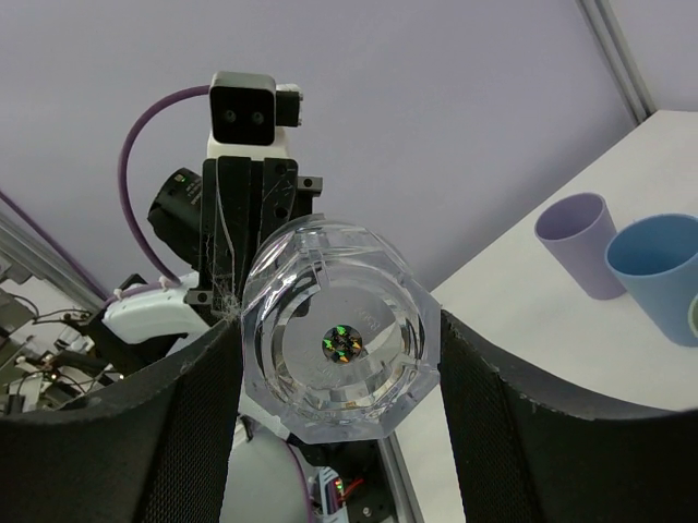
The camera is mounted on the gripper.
Of point (502,216) and point (297,398), the lower depth value goes to point (297,398).
Depth-wise, of point (360,179) and point (660,324), the nearer is point (660,324).
Judging by eye, point (442,447) is 56.9 centimeters from the camera.
